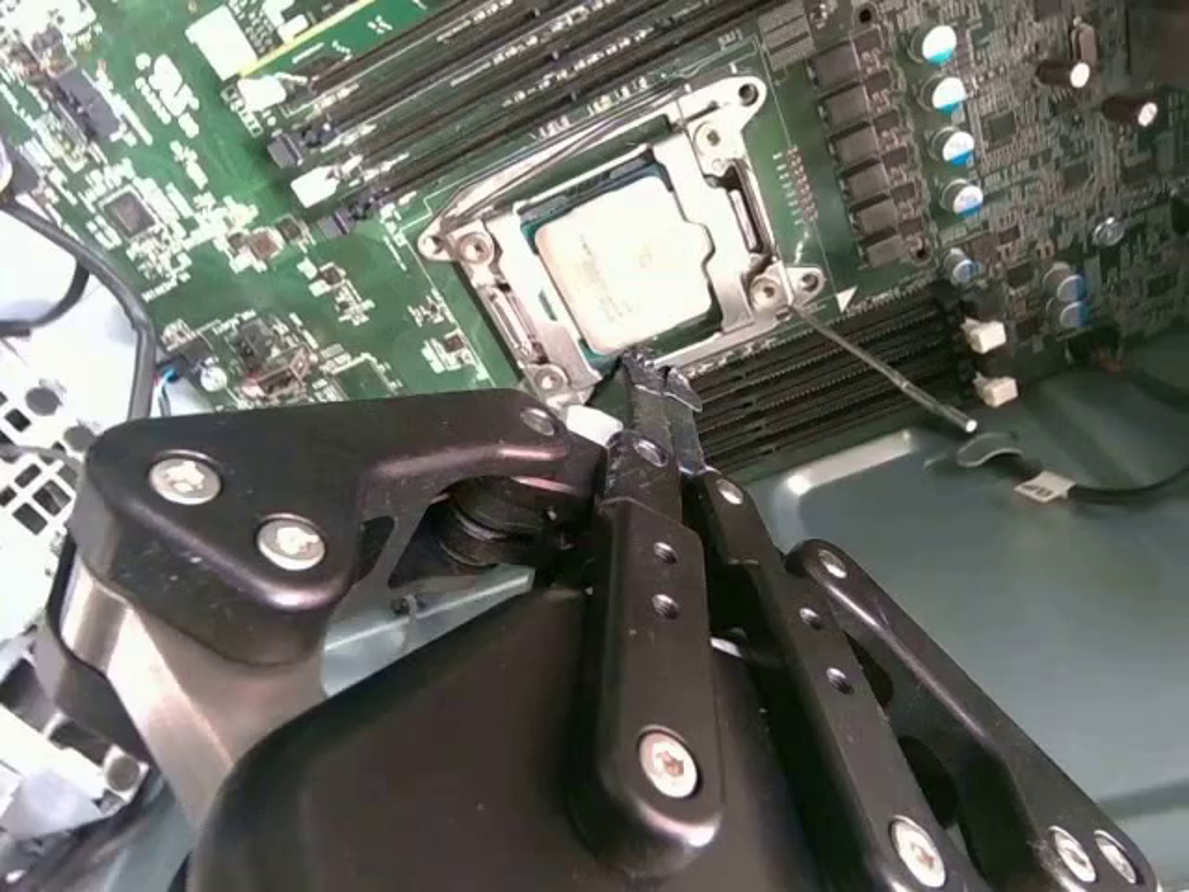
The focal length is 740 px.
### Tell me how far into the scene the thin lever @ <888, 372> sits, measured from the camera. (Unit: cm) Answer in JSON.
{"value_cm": 22.8}

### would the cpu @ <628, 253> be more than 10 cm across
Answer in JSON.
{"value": false}

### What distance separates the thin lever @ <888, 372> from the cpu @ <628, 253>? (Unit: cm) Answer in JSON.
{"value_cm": 9.0}

